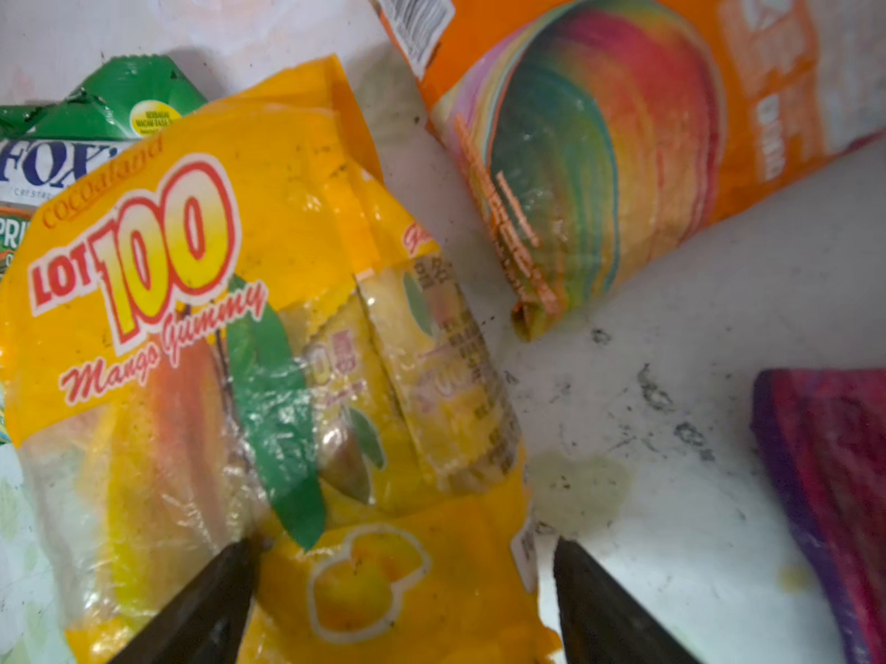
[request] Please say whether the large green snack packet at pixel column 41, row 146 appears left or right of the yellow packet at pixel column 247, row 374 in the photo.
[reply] Left
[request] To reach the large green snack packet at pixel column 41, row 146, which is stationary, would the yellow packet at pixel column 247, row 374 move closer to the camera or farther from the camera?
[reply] Farther
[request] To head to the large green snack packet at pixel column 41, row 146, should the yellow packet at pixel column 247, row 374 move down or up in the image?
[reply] Up
